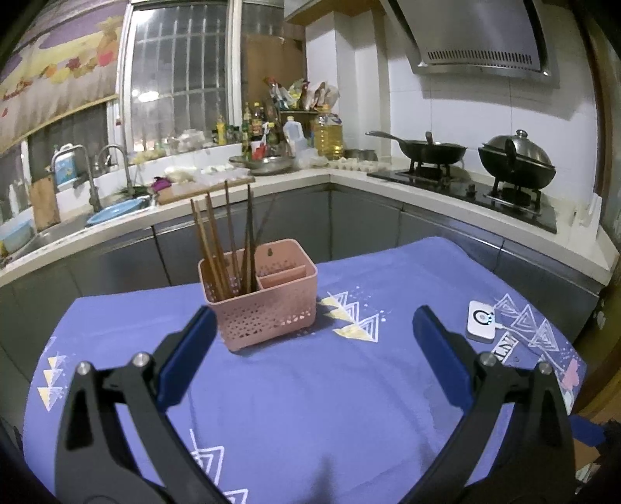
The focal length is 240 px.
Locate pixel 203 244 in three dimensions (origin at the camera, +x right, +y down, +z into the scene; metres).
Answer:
(-0.168, -0.001, 0.338)

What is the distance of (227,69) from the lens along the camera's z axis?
3.590ft

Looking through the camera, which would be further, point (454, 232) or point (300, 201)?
point (300, 201)

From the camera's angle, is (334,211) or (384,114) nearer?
(334,211)

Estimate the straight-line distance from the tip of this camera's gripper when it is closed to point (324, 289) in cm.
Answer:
34.4

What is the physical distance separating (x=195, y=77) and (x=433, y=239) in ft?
5.216

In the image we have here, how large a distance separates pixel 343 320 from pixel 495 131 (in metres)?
1.089

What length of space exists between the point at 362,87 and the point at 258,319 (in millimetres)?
1392

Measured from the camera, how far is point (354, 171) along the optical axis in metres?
1.056

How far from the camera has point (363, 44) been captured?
1028 millimetres

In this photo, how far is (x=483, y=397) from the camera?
0.045 meters

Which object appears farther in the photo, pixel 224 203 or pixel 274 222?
pixel 274 222

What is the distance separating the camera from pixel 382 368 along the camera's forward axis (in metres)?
0.301

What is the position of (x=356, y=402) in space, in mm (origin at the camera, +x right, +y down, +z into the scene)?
(54, 202, 255)

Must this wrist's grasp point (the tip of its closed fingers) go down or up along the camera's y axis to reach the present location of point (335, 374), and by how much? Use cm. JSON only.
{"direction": "down", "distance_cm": 14.4}

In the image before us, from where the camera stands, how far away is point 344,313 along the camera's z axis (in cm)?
40.6

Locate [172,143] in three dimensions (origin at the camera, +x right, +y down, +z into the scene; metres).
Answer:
(-0.765, -0.551, 1.048)

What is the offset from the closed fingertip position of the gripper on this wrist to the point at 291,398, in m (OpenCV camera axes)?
(-0.029, 0.163, 0.131)

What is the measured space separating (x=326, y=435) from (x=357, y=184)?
33.09 inches

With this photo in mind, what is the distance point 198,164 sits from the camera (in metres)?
1.127

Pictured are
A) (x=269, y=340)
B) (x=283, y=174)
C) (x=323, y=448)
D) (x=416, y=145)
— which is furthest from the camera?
(x=283, y=174)

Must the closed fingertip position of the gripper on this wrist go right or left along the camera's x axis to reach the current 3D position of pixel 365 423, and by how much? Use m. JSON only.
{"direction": "right", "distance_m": 0.063}

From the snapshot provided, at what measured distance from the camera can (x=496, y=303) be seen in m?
0.395

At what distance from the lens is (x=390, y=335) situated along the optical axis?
0.356m

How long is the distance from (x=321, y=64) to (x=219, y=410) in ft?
5.327

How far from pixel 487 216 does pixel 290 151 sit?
0.994 meters

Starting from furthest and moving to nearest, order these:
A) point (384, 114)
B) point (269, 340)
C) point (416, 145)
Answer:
point (384, 114)
point (416, 145)
point (269, 340)
